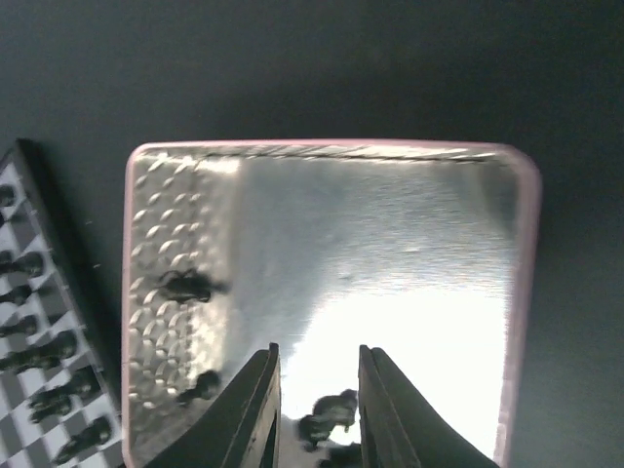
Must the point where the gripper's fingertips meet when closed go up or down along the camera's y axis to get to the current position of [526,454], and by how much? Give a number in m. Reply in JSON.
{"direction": "down", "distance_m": 0.057}

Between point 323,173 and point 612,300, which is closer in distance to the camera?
point 612,300

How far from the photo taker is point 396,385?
0.235ft

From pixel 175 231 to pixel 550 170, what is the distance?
0.180 metres

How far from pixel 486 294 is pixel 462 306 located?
1.1 cm

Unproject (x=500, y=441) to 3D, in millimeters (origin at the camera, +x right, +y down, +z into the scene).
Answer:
(81, 87, 159)

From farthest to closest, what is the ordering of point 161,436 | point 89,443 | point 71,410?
point 71,410 → point 89,443 → point 161,436

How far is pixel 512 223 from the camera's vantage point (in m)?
0.152

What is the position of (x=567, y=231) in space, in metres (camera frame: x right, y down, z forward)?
(0.099, -0.001, 0.144)

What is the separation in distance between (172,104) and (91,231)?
116mm

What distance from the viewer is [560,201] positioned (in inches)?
5.68

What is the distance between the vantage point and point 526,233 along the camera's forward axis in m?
0.150

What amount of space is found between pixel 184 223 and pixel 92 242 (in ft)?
0.352

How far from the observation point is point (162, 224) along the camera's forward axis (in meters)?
0.203

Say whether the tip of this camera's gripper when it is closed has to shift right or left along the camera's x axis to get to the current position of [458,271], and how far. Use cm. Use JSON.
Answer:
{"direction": "right", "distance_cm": 6.1}

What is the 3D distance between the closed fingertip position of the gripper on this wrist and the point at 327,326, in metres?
0.098

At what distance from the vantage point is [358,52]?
0.580ft

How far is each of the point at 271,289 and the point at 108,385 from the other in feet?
0.463

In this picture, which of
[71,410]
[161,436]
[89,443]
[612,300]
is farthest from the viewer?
[71,410]

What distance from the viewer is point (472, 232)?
0.159 meters

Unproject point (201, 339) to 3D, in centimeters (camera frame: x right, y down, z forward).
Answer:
(-6.4, 6.3, 23.0)

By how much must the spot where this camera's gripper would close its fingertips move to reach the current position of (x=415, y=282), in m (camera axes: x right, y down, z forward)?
(0.045, -0.012, 0.075)

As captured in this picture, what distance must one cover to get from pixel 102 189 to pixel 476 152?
24.1 cm

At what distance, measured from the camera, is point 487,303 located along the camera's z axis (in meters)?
0.158

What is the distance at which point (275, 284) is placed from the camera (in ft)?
0.674

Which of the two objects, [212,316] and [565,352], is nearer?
[565,352]
